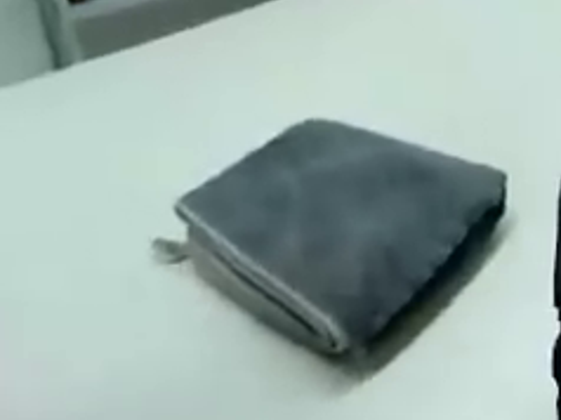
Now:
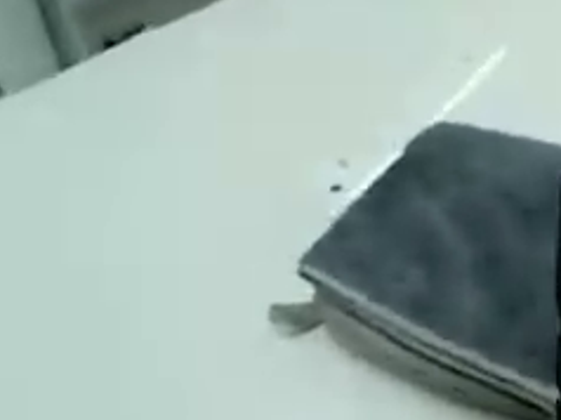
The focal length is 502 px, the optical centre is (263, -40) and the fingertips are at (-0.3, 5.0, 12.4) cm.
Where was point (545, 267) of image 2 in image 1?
[359, 225]
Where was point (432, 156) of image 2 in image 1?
[302, 138]
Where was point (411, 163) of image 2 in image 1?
[285, 142]
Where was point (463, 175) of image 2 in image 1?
[320, 153]
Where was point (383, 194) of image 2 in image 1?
[257, 162]
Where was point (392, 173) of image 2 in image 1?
[269, 147]
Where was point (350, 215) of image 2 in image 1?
[227, 175]
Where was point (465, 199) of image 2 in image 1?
[317, 169]
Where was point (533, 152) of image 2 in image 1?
[380, 144]
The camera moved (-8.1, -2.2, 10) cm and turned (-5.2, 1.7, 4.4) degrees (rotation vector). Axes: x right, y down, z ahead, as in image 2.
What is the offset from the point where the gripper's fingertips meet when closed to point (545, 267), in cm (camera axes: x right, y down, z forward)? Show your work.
Match in image 1: (359, 225)
Lens distortion: too large to triangulate
Depth by eye ≈ 18.8 cm
Right of the camera ≈ 14.3 cm
Down from the camera ≈ 15.6 cm
From the fingertips = (right, down, depth) - fingertips = (14.3, 15.6, 18.8) - (-0.3, 5.0, 12.4) = (14.6, 10.6, 6.4) cm
Between the fingers? no
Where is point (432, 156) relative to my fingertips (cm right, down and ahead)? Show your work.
Match in image 1: (302, 138)
Lens distortion: too large to triangulate
Depth by eye ≈ 30.1 cm
Right of the camera ≈ 11.2 cm
Down from the camera ≈ 13.0 cm
From the fingertips = (right, down, depth) - fingertips = (11.2, 13.0, 30.1) - (-0.3, 5.0, 12.4) = (11.5, 8.0, 17.7) cm
Between the fingers? no
